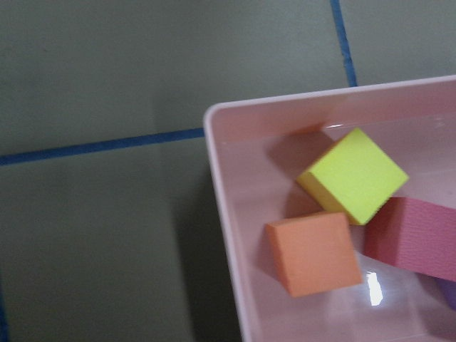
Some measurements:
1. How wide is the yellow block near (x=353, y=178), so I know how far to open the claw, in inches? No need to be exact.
3in.
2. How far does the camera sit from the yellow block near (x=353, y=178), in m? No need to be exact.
0.29m.
